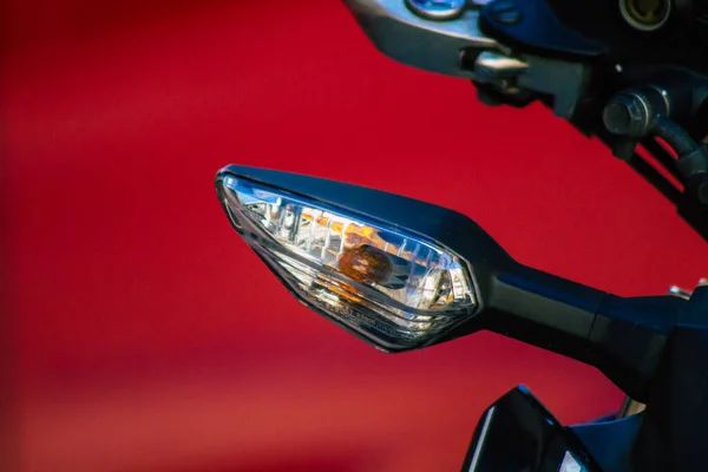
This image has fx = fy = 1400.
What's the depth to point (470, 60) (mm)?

485mm

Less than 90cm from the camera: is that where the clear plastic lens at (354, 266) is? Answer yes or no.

yes

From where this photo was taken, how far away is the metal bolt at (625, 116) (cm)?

45.8cm

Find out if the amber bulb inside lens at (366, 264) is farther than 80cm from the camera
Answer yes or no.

no

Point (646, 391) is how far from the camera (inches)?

15.9in

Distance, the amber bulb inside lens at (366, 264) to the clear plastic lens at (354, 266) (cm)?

0.4cm

